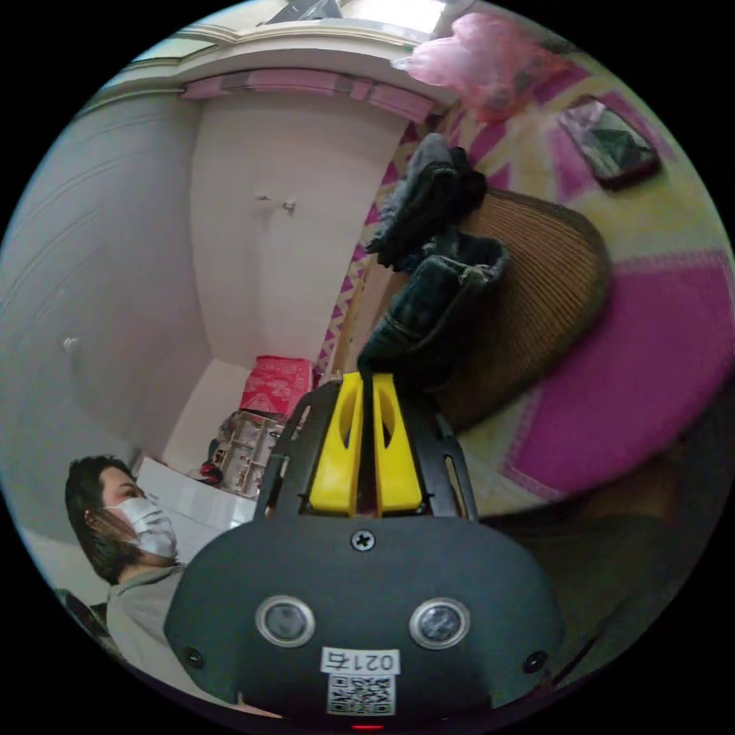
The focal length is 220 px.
Q: From the surface at x=259, y=223, how far is the surface at x=390, y=236?
[A] 0.51 metres
[B] 2.04 metres
[C] 1.02 metres
A: [B]
Q: From the surface at x=246, y=232, how far is the surface at x=325, y=281?
[A] 7.35 metres
[B] 2.00 metres
[C] 3.83 metres
[D] 1.04 metres
A: [D]
Q: From the surface at x=211, y=338, how far is the surface at x=253, y=204?
[A] 2.30 metres
[B] 1.48 metres
A: [A]
Q: Is the surface at x=246, y=232 less than 0.76 metres out from the lens?
[A] Yes
[B] No
A: [B]
Q: I'm checking: the surface at x=211, y=338 further than 4.4 metres from the camera?
[A] No
[B] Yes
A: [A]
Q: Please report the distance between the lens and the surface at x=282, y=278.
[A] 3.14 metres
[B] 2.22 metres
A: [B]
